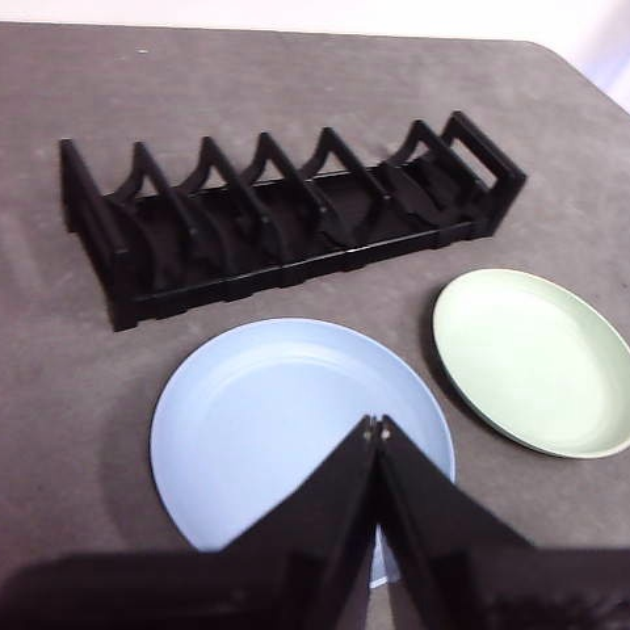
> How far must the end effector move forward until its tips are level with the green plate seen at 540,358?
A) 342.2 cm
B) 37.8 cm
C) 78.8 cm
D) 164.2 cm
B
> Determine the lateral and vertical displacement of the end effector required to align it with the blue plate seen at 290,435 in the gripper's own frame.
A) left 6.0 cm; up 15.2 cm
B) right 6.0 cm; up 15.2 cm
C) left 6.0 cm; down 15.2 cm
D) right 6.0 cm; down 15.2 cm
C
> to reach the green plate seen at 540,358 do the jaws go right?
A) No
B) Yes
B
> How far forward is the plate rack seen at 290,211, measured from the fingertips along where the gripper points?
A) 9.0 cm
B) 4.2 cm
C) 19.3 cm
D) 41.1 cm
D
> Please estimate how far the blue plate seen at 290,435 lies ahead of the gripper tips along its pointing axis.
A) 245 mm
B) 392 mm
A
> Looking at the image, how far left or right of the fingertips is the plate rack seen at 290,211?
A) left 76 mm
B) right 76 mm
A
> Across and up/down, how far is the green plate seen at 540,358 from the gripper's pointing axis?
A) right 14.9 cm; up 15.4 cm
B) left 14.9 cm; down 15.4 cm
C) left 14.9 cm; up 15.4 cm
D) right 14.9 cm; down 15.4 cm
D
